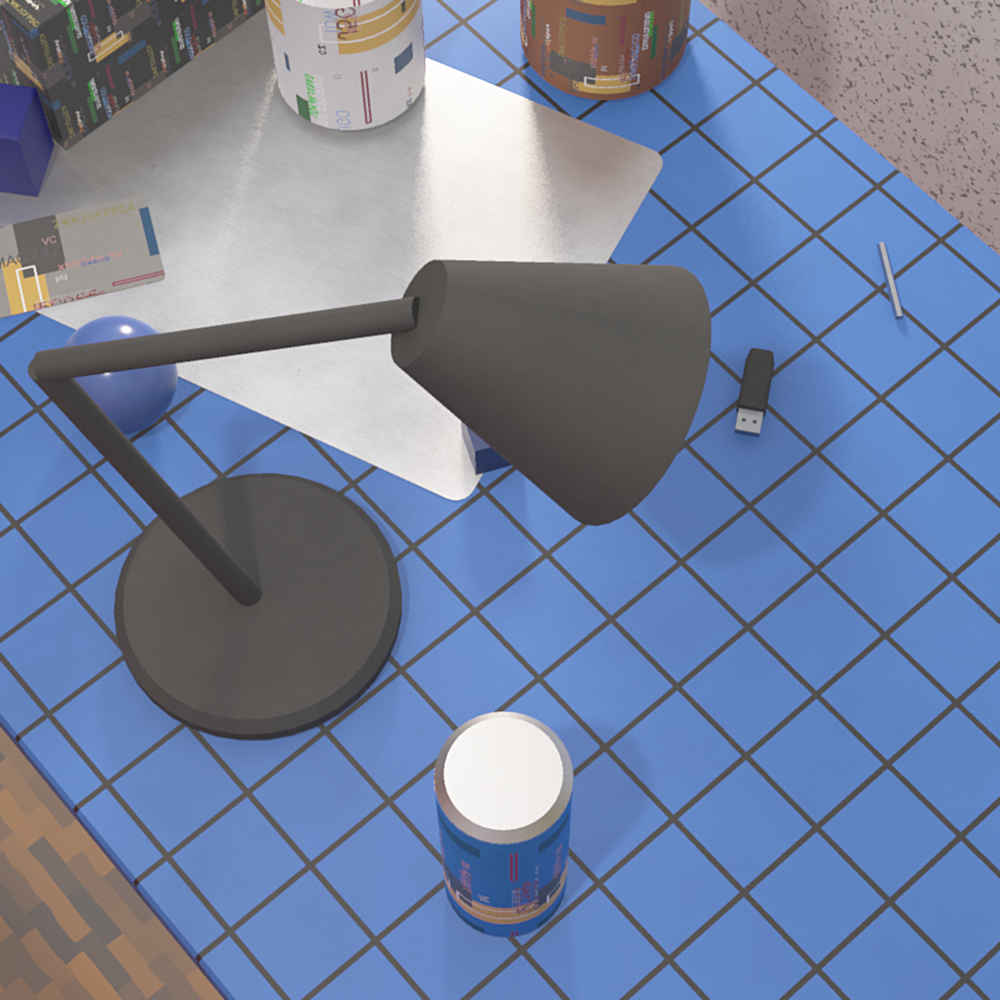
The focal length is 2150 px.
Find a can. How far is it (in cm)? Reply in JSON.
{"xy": [504, 822], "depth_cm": 80.4}
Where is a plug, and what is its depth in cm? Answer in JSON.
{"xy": [754, 391], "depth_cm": 103.2}
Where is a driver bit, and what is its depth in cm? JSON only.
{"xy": [889, 280], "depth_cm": 106.8}
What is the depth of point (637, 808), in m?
0.946
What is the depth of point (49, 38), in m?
1.043
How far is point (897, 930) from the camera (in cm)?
92.0
